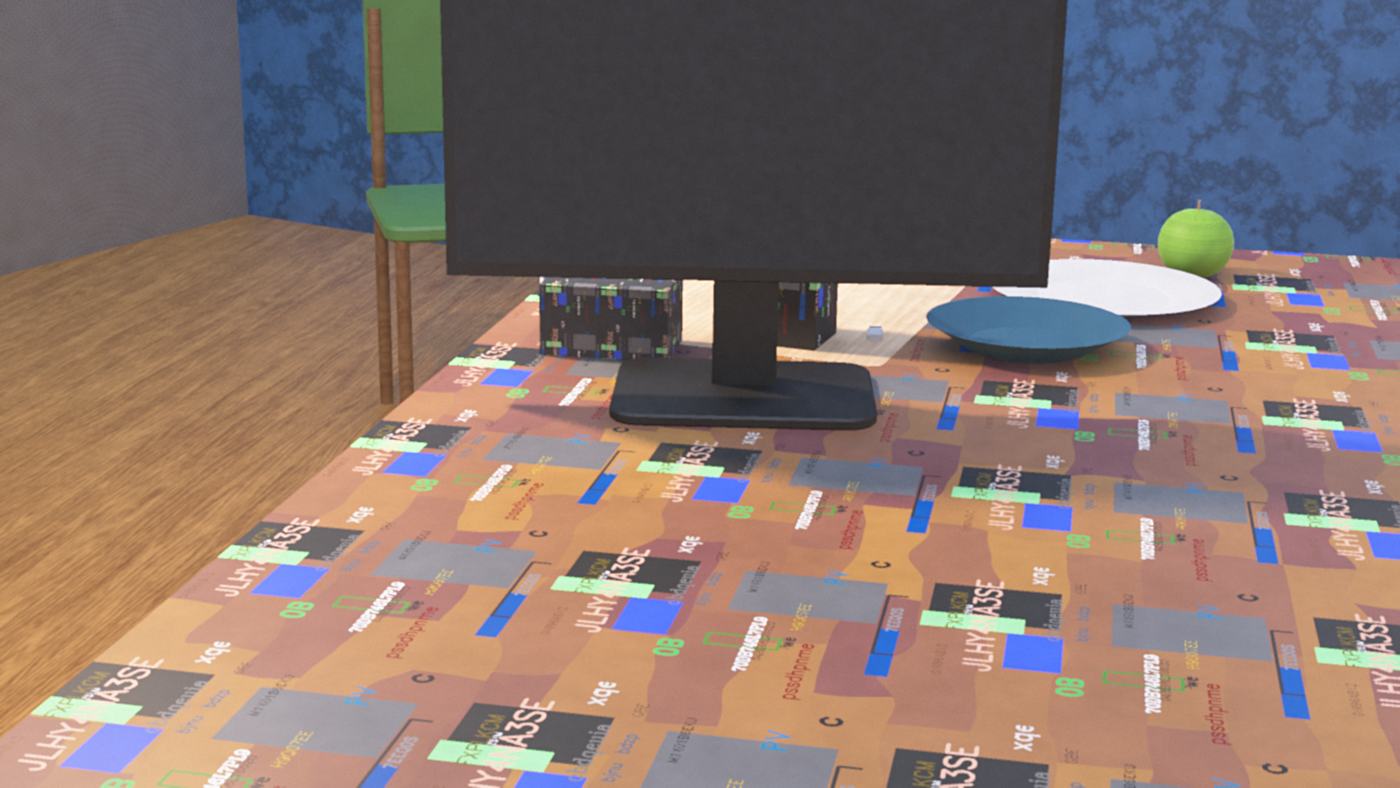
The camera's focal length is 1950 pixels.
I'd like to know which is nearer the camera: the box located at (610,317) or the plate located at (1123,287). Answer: box
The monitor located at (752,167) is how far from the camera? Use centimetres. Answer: 160
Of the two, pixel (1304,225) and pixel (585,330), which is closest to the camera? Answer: pixel (585,330)
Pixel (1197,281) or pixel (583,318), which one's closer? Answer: pixel (583,318)
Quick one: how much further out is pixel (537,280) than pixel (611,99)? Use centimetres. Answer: 358
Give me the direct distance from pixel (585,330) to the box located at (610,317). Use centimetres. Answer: 3
